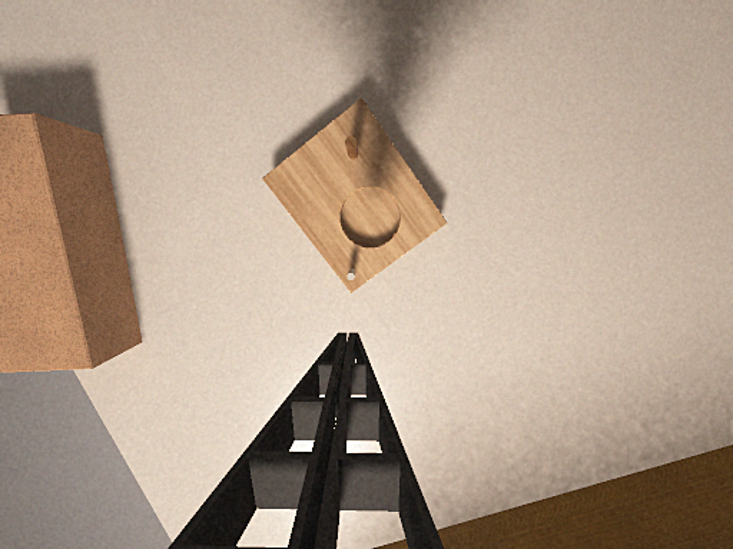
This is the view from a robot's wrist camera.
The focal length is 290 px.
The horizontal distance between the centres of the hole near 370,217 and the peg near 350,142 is 4 centimetres.
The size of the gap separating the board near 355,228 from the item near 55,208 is 10 centimetres.
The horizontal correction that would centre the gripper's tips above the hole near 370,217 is 5 centimetres.
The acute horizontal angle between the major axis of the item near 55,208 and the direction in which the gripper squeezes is 88°.
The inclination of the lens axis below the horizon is 80°.
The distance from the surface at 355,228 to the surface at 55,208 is 16 centimetres.
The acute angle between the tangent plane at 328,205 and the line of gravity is 90°.
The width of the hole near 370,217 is 4 centimetres.
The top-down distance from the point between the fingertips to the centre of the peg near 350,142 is 9 centimetres.
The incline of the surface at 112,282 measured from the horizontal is 90°.
